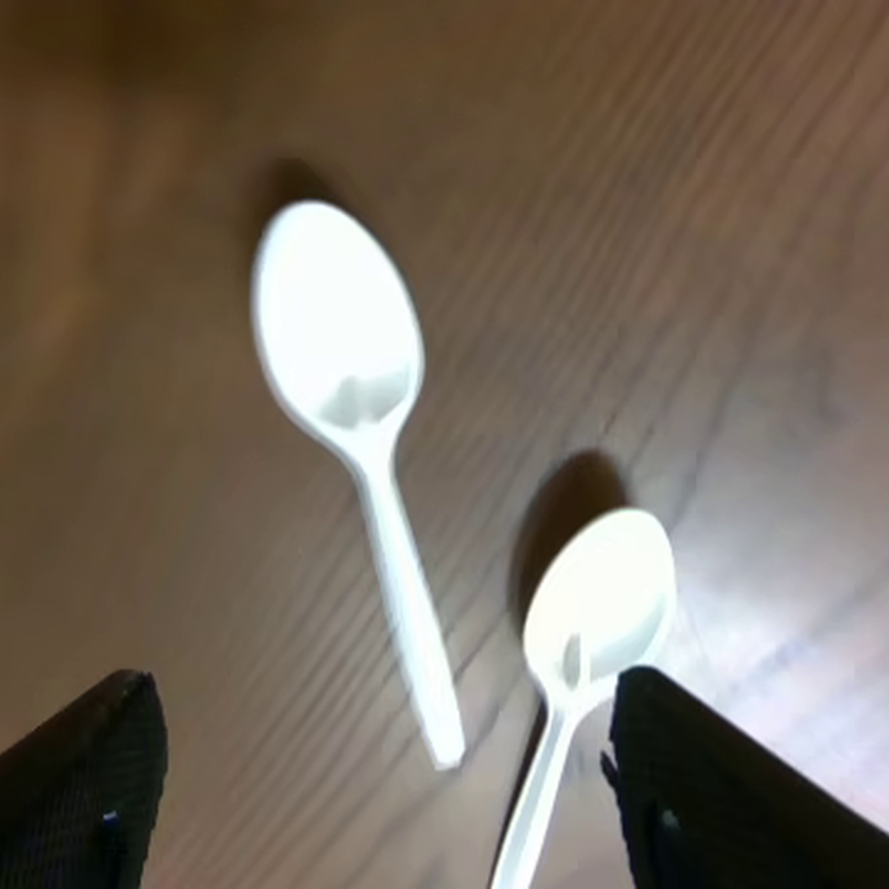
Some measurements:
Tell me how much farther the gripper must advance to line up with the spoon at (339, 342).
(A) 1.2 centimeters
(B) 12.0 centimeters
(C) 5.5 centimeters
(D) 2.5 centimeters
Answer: B
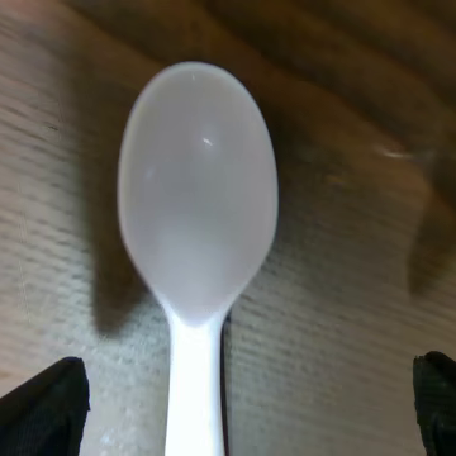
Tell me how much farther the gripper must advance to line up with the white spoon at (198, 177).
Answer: 0.9 centimeters.
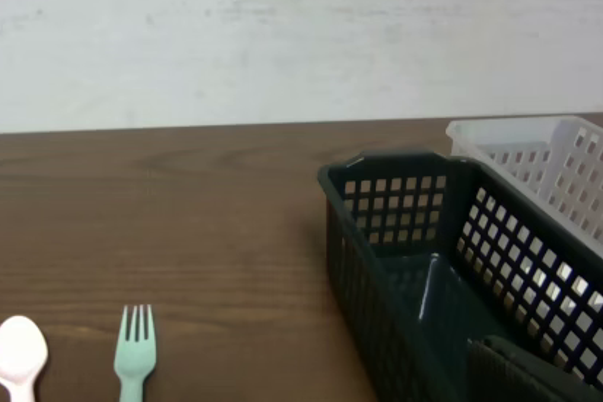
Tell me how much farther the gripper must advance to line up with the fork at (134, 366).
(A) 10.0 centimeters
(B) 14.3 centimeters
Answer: B
